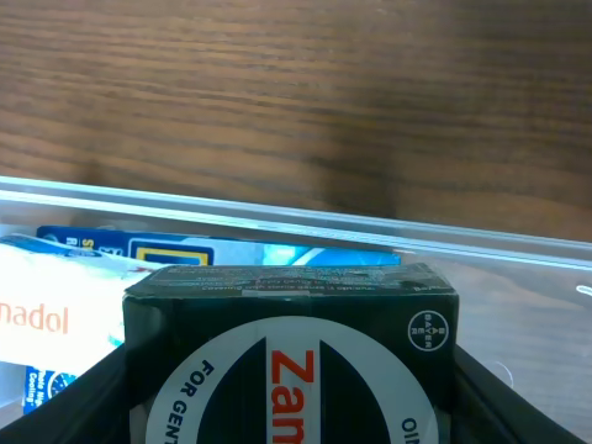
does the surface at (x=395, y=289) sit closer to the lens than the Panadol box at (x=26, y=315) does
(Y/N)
Y.

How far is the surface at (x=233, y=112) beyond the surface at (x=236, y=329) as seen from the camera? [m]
0.140

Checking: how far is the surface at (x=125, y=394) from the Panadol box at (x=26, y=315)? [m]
0.116

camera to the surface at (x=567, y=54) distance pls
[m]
0.191

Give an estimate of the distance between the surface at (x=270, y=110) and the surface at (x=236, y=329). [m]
0.158

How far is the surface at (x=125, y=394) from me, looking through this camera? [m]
0.072

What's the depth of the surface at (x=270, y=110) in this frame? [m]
0.210

